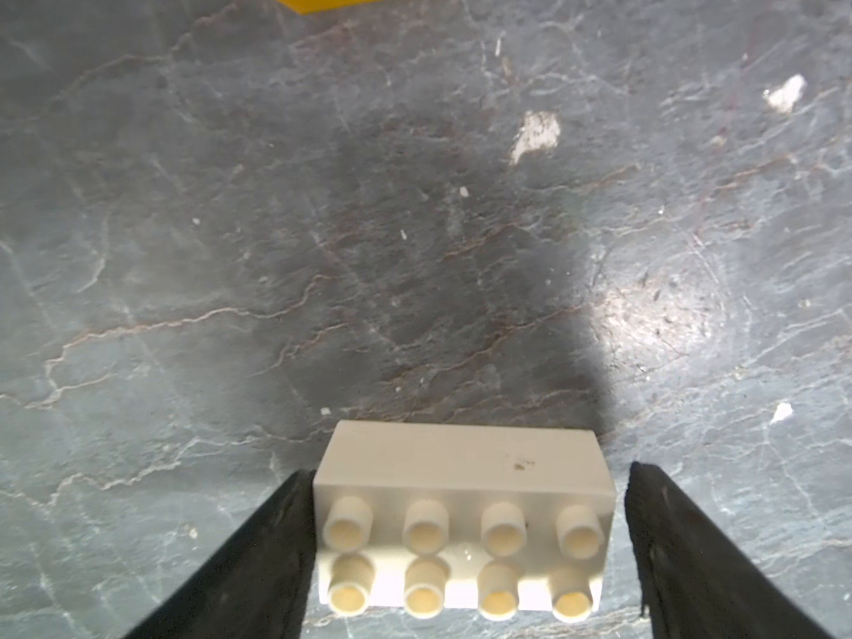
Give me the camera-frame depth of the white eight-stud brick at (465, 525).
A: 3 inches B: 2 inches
A
